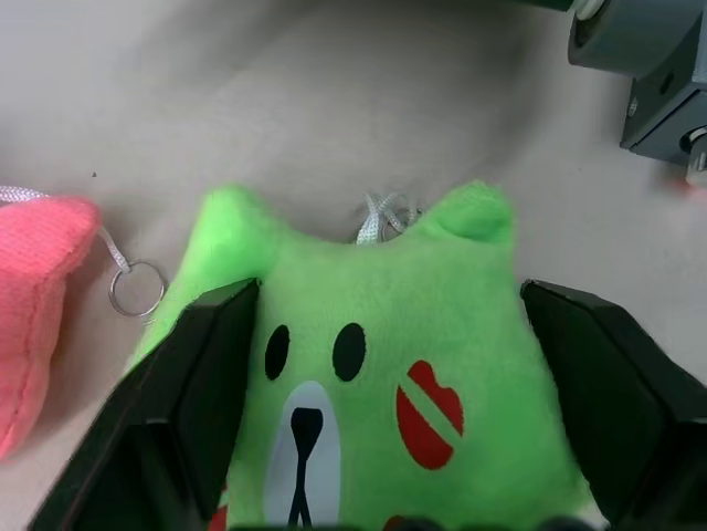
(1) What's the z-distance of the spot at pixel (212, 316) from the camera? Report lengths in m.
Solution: Around 0.078 metres
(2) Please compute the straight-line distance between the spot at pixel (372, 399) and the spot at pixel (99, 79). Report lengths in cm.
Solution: Around 14.3 centimetres
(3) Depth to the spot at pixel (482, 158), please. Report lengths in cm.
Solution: Around 13.2 centimetres
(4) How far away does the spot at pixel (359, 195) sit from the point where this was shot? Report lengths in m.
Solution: Around 0.132 metres
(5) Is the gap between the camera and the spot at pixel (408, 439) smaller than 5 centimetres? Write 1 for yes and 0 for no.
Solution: 0
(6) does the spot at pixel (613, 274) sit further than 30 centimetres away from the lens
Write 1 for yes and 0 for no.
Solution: 0
